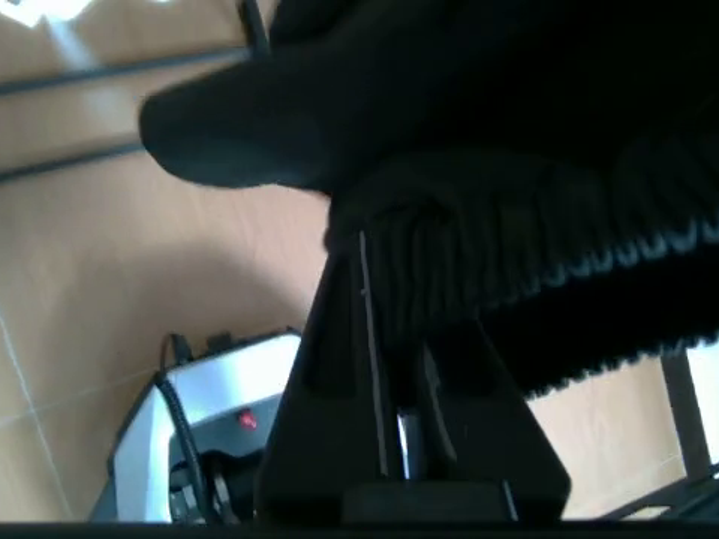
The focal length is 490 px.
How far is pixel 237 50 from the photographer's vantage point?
111.6cm

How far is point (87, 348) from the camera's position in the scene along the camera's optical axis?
3.250 feet

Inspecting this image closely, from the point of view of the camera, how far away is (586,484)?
4.811ft

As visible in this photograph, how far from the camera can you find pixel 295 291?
115.2 centimetres

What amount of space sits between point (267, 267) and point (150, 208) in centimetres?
28.2

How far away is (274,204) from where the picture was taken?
1.140 metres

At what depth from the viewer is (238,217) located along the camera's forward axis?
110.9 centimetres

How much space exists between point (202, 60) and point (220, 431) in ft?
2.603

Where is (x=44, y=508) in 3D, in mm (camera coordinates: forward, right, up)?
(953, -628, -476)

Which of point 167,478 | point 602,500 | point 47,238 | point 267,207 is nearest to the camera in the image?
point 167,478

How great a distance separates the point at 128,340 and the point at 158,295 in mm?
111

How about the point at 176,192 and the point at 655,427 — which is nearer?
the point at 176,192

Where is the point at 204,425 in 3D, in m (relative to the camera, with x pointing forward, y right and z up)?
(0.844, -0.269, -0.272)

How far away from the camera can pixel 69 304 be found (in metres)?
0.981

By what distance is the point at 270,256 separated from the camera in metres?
1.132

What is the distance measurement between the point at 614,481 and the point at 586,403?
0.262 metres

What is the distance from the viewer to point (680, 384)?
5.021 feet

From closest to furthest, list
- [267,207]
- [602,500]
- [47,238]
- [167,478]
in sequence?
[167,478] < [47,238] < [267,207] < [602,500]

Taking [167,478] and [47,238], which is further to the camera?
[47,238]

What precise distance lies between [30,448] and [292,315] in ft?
1.936

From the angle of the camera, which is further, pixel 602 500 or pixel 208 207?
pixel 602 500

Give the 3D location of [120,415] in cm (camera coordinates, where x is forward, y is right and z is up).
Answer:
(100.8, -49.9, -30.5)

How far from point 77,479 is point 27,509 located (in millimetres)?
99
